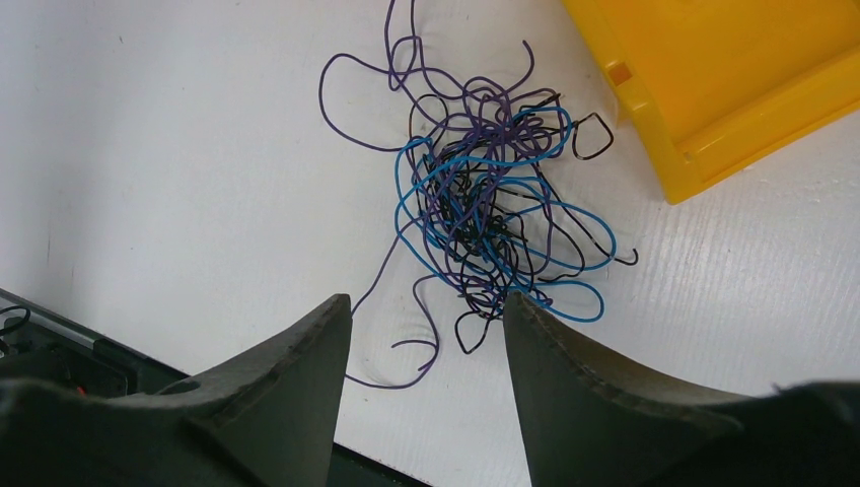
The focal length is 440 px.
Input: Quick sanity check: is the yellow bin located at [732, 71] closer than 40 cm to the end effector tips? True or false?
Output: true
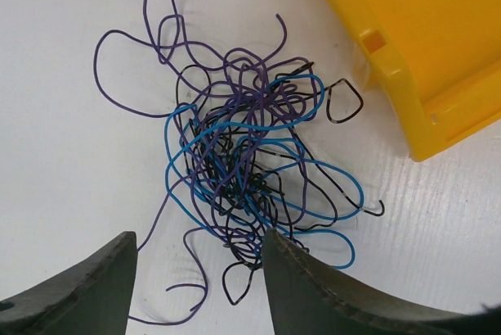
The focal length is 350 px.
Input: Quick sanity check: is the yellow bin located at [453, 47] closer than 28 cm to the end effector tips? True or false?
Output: true
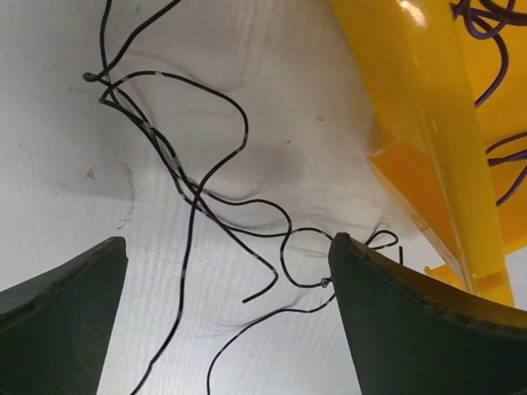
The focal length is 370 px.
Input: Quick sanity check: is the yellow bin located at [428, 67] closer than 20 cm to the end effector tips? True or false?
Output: true
